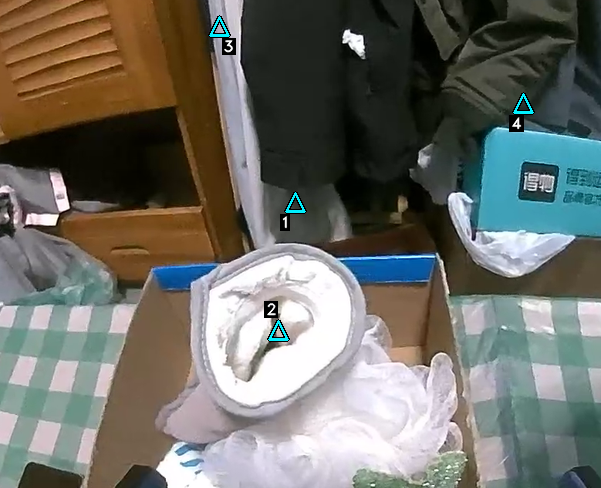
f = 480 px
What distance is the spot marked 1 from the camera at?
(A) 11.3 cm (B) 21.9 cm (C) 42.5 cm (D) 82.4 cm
(D)
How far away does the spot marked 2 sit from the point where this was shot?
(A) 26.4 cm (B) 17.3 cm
(A)
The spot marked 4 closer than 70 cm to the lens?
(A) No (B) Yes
(B)
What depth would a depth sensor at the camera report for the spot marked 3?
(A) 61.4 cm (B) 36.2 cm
(A)
